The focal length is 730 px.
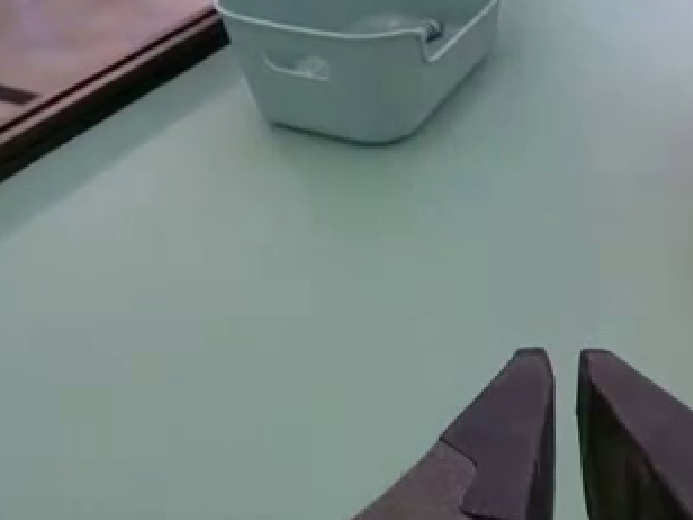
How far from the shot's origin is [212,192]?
367mm

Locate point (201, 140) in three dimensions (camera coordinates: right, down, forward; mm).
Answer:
(-73, -62, 402)

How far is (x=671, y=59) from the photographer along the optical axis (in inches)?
16.47

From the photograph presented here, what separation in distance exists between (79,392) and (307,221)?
116 mm

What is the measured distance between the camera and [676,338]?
0.263 meters

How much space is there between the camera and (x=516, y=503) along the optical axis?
0.201ft

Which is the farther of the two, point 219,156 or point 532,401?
point 219,156

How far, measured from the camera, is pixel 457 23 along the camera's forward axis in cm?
44.0

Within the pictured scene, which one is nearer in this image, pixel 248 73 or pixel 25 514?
pixel 25 514

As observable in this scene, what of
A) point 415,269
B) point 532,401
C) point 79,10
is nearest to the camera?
point 532,401

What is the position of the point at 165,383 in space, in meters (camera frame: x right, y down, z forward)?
(-0.063, 0.045, 0.280)

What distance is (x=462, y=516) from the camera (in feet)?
0.196

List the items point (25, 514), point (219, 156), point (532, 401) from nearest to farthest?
1. point (532, 401)
2. point (25, 514)
3. point (219, 156)

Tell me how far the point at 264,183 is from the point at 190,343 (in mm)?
101

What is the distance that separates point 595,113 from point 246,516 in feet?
0.897

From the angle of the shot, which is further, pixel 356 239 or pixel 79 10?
pixel 79 10

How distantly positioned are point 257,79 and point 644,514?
32.3 centimetres

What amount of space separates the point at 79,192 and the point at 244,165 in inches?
3.01

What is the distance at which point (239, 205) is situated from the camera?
0.357 m

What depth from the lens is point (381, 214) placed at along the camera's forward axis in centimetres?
33.9

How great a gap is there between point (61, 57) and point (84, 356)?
2.137m

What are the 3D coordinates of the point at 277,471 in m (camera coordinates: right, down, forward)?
(-0.021, 0.068, 0.243)

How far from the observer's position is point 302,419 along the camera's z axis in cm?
25.9
